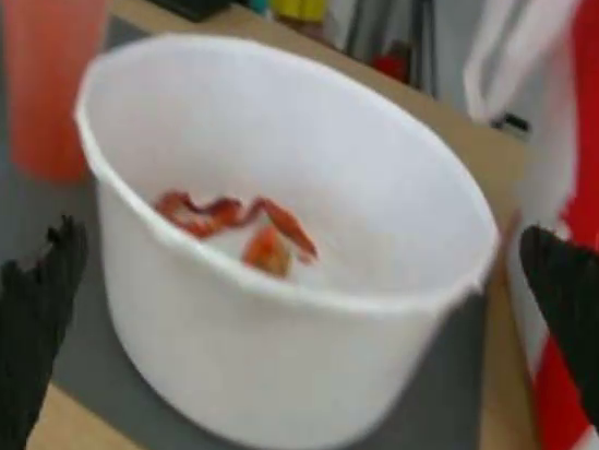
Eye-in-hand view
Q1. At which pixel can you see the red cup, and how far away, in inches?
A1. [58, 2], 12.4 inches

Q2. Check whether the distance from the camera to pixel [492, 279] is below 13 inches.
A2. no

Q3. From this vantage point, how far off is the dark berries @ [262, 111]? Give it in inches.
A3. No dark berries in view, so I can't say.

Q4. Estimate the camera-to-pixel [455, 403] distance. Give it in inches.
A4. The camera is 13.7 inches from pixel [455, 403].

